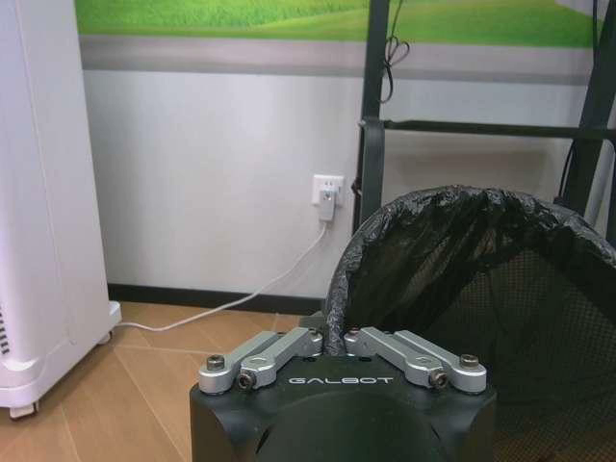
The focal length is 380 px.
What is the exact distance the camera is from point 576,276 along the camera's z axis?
0.820 ft

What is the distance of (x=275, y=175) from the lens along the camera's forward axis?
1079 mm

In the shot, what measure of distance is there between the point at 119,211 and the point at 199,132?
1.162 feet

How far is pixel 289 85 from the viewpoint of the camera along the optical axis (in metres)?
1.006

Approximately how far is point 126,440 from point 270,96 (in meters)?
0.857

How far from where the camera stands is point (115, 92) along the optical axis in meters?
1.042

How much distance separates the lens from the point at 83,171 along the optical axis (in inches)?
32.06

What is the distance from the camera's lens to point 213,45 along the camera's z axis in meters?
0.992

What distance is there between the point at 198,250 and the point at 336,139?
20.99 inches

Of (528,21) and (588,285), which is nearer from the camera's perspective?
(588,285)

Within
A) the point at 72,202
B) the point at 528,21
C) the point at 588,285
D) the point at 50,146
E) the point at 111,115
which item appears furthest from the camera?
the point at 111,115

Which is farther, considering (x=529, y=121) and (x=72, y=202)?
(x=529, y=121)

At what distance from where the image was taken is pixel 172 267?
1.188 meters

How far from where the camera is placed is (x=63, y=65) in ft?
2.408

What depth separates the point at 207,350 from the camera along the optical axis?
984 millimetres

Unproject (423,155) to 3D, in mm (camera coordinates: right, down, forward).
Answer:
(313, -219, 1028)

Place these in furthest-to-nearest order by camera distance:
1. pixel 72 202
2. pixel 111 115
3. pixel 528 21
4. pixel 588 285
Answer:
1. pixel 111 115
2. pixel 528 21
3. pixel 72 202
4. pixel 588 285

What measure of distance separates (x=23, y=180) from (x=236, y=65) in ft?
1.915

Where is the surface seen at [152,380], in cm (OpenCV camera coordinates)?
(-36.1, 33.5, 86.9)

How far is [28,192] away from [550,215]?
776 mm

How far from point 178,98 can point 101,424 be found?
80.9 centimetres

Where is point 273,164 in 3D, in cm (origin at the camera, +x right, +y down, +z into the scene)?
(-9.9, -20.2, 107.0)
